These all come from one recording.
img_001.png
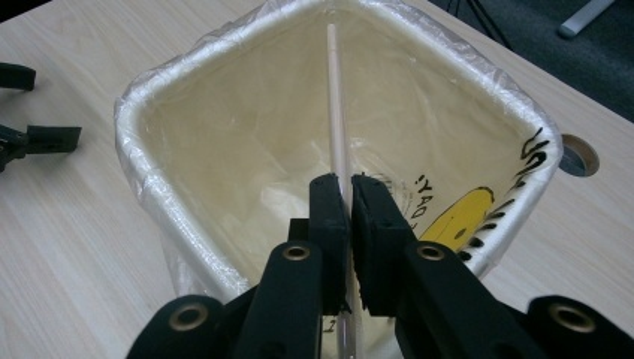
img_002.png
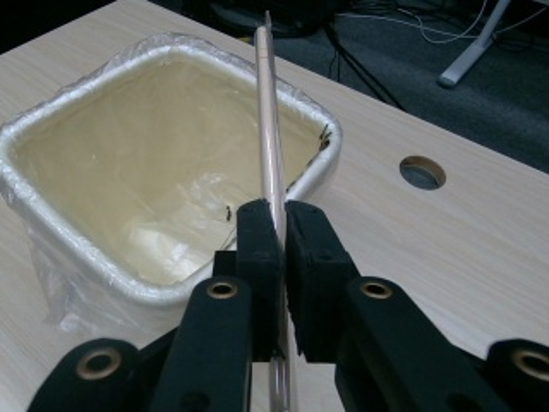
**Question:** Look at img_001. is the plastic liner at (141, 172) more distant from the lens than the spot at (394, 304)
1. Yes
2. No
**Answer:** 1

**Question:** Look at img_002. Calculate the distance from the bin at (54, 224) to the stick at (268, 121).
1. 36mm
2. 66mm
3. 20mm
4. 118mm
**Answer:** 4

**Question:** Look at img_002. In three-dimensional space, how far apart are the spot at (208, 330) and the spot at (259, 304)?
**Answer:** 20mm

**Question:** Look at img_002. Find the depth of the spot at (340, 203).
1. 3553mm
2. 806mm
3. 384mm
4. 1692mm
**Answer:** 3

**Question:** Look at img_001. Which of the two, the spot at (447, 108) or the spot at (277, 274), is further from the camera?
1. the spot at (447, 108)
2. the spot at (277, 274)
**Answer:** 1

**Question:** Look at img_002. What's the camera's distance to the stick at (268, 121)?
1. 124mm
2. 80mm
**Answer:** 1

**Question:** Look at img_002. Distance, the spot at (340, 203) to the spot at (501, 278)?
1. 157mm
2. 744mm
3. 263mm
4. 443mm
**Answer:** 1

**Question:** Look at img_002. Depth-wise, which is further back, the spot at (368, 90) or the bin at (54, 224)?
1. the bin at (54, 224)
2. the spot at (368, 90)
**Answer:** 2

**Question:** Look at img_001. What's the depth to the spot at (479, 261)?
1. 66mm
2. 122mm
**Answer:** 2

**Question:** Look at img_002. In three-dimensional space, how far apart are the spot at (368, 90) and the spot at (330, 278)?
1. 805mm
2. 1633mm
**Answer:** 2

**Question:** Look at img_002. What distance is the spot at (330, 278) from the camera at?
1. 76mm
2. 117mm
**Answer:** 1

